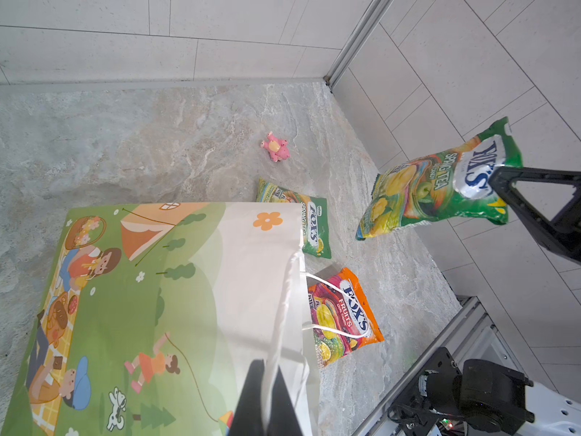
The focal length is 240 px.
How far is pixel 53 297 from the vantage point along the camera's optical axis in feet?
0.707

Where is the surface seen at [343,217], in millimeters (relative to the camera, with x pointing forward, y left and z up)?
(581, -118, 0)

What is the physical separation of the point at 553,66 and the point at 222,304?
69.4 cm

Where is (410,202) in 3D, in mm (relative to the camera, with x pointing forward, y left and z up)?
(306, -139, 16)

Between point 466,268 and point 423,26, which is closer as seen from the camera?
point 423,26

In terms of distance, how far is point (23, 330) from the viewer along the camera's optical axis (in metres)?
0.253

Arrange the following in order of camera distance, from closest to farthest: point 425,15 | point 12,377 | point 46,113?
point 12,377
point 46,113
point 425,15

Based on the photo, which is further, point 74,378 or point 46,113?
point 46,113

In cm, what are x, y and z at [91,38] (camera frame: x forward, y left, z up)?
(38.7, 33.9, 28.6)

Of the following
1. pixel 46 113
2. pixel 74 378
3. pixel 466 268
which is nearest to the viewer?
pixel 74 378

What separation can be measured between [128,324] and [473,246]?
2.502 feet

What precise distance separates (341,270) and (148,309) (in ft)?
1.245

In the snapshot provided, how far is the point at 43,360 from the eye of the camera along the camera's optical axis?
0.632 feet

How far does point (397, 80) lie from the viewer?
694mm

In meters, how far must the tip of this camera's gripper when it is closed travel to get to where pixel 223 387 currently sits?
0.083

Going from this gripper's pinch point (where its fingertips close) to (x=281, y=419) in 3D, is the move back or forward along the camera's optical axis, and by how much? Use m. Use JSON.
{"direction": "back", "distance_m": 0.031}

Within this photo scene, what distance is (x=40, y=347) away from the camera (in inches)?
7.82

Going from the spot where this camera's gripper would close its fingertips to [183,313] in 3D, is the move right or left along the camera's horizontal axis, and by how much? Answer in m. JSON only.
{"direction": "left", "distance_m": 0.070}

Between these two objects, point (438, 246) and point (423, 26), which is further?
point (438, 246)

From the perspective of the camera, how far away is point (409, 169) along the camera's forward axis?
0.335 metres

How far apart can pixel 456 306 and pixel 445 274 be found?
0.103m

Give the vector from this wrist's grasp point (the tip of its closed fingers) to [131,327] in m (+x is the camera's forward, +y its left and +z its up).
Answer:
(0.088, 0.118, -0.029)

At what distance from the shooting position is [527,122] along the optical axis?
0.547 m

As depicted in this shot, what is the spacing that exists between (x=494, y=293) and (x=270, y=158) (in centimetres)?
63.7

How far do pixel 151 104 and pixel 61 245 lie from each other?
0.321m

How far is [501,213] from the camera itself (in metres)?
0.249

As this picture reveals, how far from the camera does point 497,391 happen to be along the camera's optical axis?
369 millimetres
